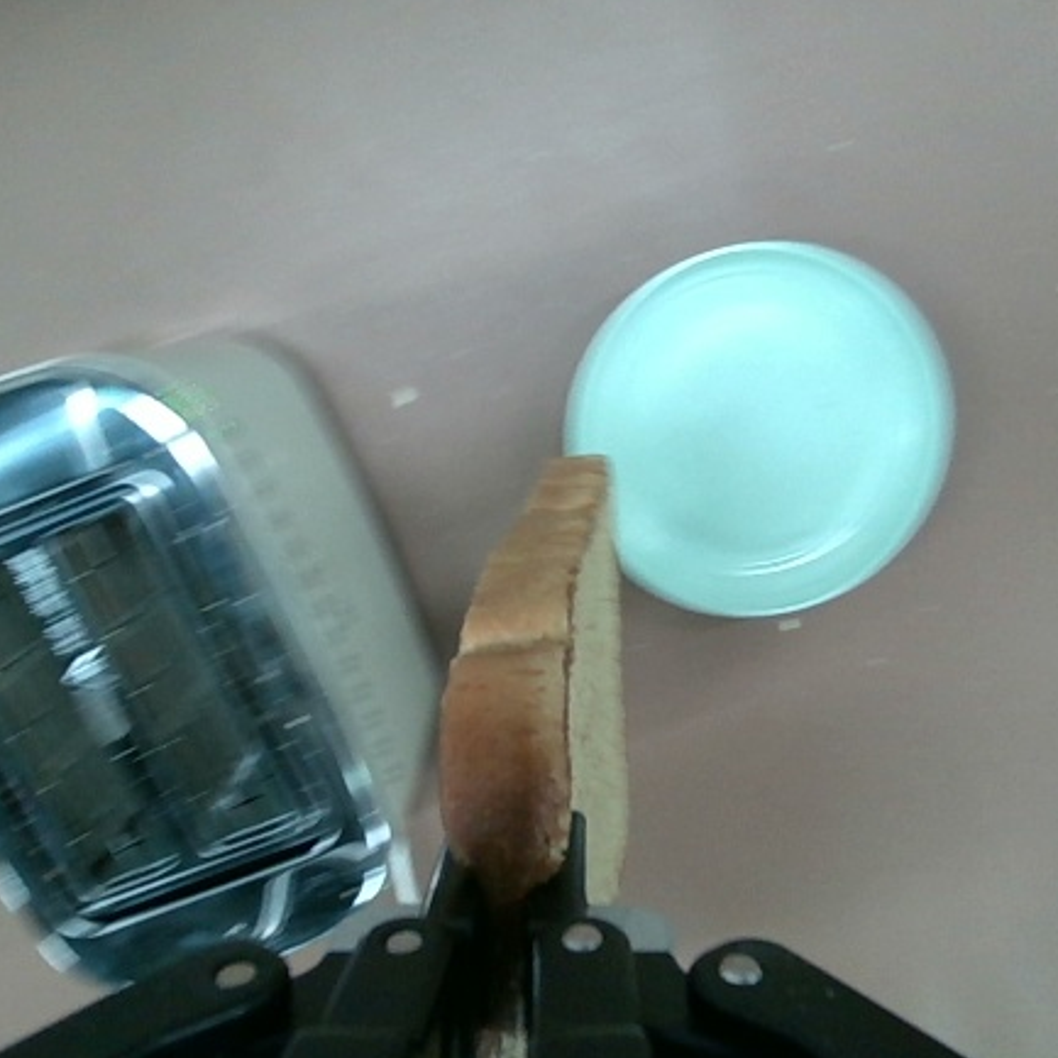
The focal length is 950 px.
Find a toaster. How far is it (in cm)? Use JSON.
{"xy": [103, 643], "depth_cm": 35.0}
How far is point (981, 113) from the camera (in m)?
0.48
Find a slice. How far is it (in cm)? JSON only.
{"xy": [538, 668], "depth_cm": 14.1}
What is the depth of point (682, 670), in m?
0.55
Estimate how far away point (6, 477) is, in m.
0.33
